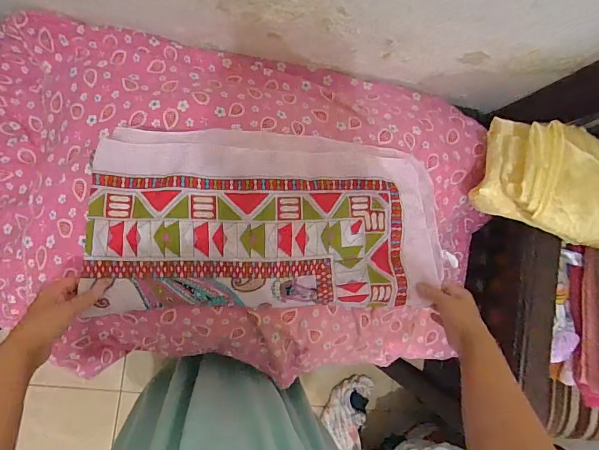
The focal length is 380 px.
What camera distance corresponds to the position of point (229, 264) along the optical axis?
1.695 ft

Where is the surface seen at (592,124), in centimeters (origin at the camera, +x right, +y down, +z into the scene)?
(49.5, -17.0, 68.9)

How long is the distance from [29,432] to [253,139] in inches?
37.62

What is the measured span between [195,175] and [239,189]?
60 mm

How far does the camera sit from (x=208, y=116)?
0.57 metres

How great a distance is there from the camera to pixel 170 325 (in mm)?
569

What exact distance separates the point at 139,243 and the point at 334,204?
272mm

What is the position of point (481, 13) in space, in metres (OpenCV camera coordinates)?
(0.246, -0.287, 0.541)

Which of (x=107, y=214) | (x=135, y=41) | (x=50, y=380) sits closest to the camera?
(x=107, y=214)

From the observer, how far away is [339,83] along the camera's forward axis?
0.71 m

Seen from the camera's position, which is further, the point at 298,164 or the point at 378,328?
the point at 378,328

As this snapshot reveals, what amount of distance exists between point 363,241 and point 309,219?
9.4 centimetres

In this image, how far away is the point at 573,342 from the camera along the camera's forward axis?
75.2 cm

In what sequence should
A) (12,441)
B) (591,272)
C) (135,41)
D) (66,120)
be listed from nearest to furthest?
(12,441), (66,120), (135,41), (591,272)

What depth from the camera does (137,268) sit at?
0.49 metres

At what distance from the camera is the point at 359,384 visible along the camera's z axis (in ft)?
3.83

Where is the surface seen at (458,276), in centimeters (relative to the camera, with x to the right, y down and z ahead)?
(30.4, 9.9, 76.5)

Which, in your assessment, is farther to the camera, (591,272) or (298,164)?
(591,272)

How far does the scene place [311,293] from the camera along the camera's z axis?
1.786ft

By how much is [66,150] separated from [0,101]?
169mm

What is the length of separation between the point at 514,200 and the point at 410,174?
162mm

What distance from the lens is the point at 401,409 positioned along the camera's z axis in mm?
1167

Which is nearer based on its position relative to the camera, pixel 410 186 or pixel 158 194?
pixel 158 194
